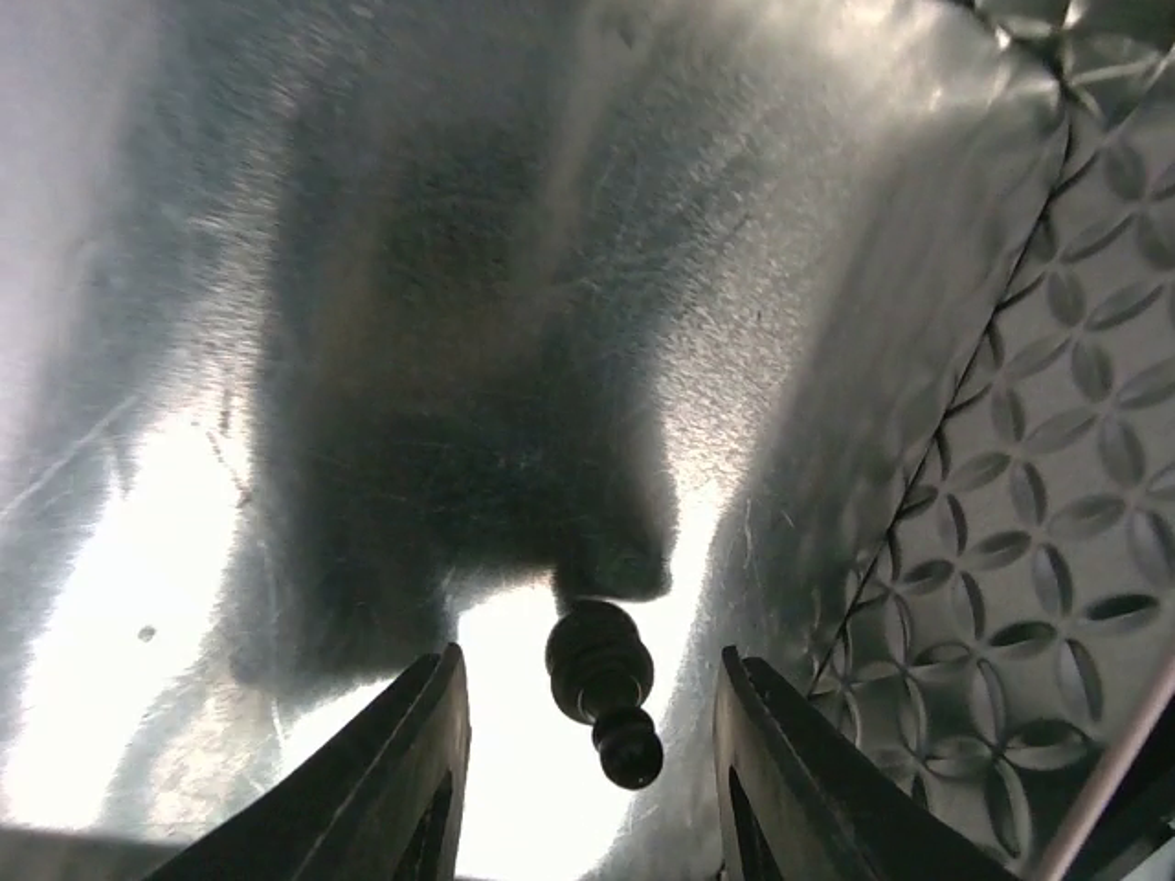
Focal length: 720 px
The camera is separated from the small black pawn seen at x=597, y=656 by ten centimetres.
